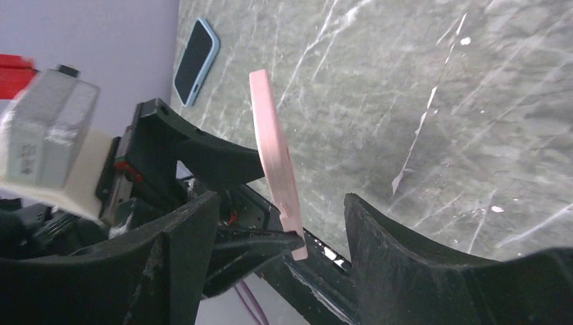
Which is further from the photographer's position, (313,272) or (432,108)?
(313,272)

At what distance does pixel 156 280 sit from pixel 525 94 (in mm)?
270

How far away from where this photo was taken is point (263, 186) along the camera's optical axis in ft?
1.444

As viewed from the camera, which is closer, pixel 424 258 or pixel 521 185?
pixel 424 258

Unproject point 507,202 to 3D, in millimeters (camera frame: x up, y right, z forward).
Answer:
(-33, 175, 236)

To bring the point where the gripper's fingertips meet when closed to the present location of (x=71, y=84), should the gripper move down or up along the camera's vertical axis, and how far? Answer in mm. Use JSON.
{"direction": "up", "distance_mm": 55}

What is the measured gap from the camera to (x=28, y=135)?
0.120m

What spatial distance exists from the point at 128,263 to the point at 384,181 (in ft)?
0.903

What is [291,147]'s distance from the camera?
0.392 meters

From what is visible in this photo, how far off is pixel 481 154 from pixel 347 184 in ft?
0.450

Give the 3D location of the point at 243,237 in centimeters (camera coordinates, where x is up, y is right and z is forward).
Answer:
(-4.9, -3.1, 18.9)

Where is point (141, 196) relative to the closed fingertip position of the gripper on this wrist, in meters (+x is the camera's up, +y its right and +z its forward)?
(-0.004, -0.094, 0.044)

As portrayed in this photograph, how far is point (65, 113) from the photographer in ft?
0.415

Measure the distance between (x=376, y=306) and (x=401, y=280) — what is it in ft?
0.087

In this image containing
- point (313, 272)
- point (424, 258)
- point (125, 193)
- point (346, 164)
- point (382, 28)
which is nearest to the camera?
point (424, 258)

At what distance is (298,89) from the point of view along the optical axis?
0.373m

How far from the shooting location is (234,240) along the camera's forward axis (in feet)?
0.605

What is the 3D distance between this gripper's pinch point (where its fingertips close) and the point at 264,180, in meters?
0.291

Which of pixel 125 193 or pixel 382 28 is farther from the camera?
pixel 382 28

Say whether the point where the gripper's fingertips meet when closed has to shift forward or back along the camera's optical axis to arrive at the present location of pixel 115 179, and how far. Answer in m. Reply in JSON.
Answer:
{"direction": "forward", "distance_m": 0.026}

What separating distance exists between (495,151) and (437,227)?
8.5cm

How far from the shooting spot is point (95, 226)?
185mm

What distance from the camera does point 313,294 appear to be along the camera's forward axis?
385 mm

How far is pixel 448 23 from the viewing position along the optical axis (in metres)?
0.250

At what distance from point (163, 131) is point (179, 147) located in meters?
0.019

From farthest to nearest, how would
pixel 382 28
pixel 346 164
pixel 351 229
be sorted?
pixel 346 164
pixel 382 28
pixel 351 229

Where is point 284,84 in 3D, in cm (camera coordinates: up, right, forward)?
(10.1, -0.9, 38.8)
